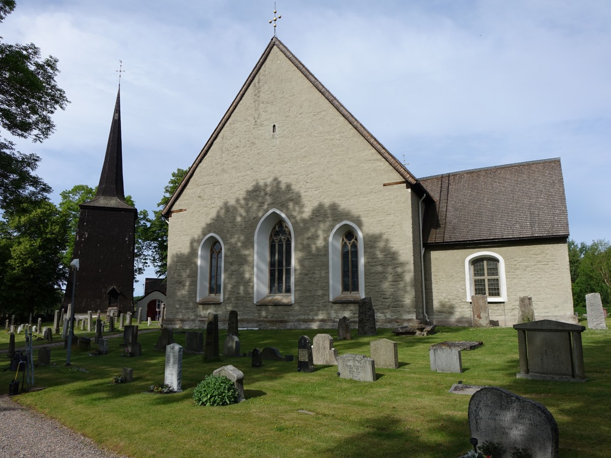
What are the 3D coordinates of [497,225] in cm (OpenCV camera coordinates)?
(853, -17, 1970)

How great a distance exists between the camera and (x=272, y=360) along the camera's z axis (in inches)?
488

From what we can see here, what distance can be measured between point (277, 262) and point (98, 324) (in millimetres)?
8734

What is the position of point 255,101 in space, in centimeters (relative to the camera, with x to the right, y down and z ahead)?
(-256, -656, 2284)

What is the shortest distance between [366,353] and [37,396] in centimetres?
808

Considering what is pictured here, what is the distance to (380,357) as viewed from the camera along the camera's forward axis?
1059cm

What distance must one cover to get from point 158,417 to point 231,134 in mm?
17919

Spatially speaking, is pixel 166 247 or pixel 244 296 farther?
pixel 166 247

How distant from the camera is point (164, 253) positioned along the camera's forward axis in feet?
132

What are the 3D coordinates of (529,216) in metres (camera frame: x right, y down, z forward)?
(9.79, -0.55, 19.41)

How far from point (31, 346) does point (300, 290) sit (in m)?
11.3

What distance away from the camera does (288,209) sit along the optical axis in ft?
69.5

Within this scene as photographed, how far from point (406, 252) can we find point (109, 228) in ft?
102

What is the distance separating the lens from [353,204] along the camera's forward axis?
1970 cm

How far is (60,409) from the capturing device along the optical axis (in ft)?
27.5

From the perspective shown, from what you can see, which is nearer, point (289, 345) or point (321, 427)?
point (321, 427)

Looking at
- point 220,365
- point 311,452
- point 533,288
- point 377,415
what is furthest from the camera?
point 533,288

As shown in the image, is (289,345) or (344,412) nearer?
(344,412)

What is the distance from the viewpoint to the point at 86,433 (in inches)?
268

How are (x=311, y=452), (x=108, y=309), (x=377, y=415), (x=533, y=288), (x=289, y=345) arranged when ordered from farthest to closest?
(x=108, y=309) > (x=533, y=288) > (x=289, y=345) > (x=377, y=415) > (x=311, y=452)

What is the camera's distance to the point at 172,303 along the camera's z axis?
23.4 metres

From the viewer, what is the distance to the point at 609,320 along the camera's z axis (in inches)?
947

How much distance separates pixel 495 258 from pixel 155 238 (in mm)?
30755
